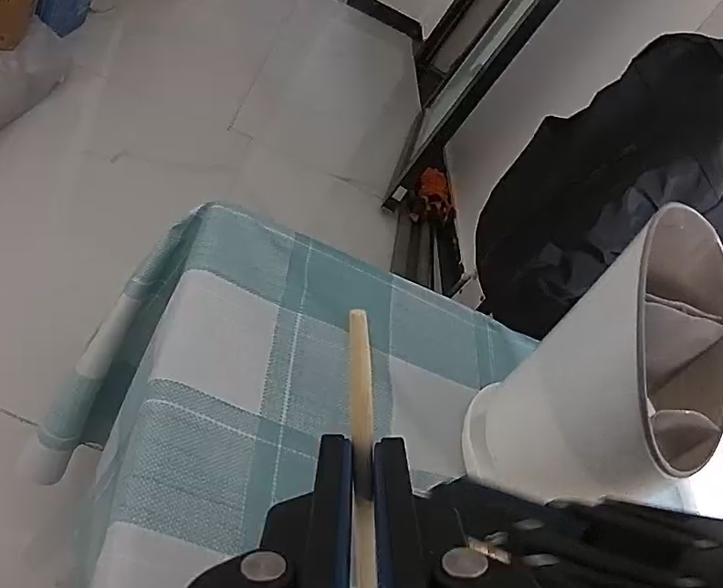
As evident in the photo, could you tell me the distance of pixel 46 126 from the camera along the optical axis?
0.89m

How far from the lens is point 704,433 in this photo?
25.6 centimetres

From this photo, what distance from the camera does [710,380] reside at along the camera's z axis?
27.6 cm

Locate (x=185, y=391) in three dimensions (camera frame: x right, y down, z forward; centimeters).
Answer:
(-8.0, 4.4, 24.7)

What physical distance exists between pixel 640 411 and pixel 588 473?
4.5cm

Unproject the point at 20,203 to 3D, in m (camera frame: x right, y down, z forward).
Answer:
(-0.535, -0.148, 0.762)

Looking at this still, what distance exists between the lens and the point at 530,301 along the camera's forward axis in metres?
0.65

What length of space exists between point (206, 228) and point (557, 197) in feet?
1.50

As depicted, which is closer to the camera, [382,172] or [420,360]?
[420,360]

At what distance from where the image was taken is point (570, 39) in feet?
3.60

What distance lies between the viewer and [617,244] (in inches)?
21.98

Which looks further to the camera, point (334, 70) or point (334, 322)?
point (334, 70)

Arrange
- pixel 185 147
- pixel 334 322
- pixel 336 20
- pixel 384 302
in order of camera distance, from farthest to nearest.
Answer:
1. pixel 336 20
2. pixel 185 147
3. pixel 384 302
4. pixel 334 322

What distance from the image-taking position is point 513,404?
28.4 cm

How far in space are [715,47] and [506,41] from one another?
1.682 feet

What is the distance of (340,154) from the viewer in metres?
1.33

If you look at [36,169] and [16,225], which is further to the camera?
[36,169]

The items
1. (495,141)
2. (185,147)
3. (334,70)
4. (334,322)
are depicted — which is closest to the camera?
(334,322)

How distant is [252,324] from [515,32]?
34.83 inches

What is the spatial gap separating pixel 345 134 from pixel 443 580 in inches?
55.59

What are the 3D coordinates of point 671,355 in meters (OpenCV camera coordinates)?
(0.170, 0.032, 0.274)

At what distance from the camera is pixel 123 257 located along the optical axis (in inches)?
31.88

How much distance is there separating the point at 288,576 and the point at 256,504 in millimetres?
167
